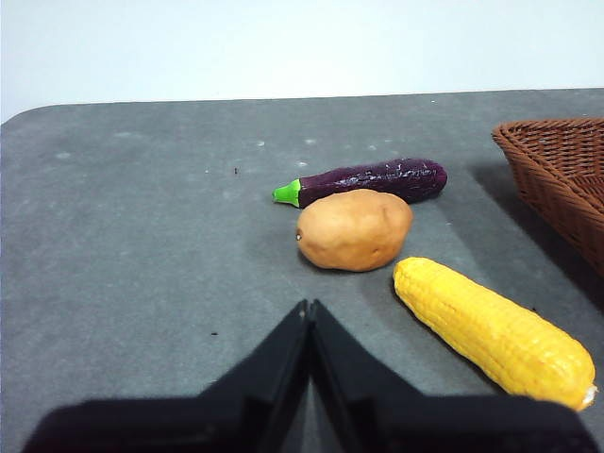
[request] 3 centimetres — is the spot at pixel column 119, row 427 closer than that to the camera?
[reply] No.
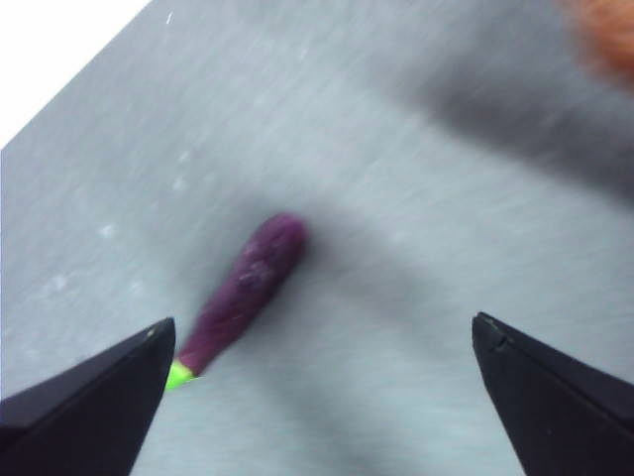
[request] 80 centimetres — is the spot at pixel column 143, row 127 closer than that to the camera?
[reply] Yes.
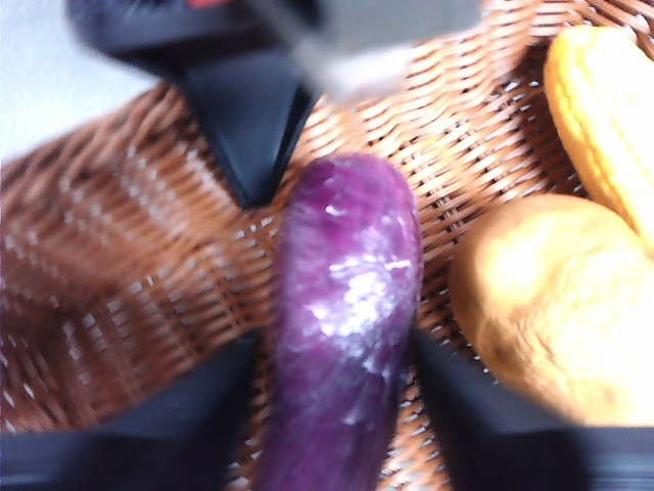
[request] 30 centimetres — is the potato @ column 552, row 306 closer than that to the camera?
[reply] Yes.
